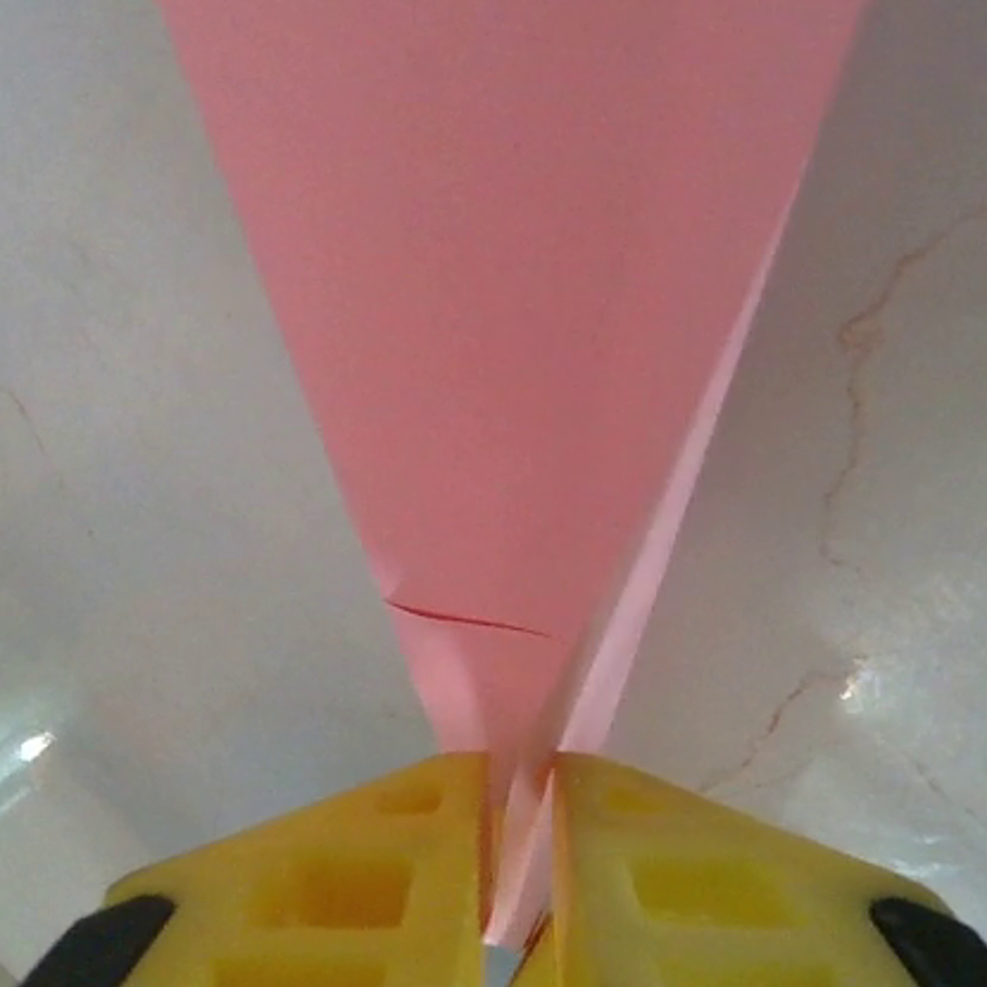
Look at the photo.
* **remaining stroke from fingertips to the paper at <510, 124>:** 1.5 in
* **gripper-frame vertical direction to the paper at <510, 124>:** up
